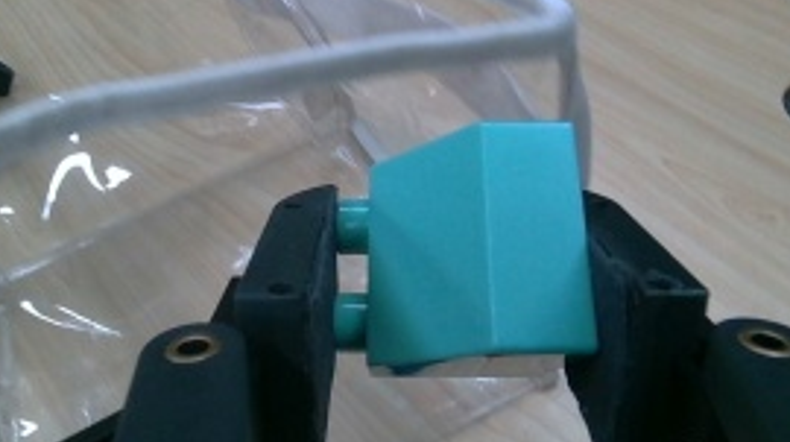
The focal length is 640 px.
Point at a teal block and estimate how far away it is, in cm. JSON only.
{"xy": [481, 244], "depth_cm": 8.6}
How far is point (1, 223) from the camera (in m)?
0.38
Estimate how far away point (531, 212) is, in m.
0.09
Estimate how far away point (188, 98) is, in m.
0.14
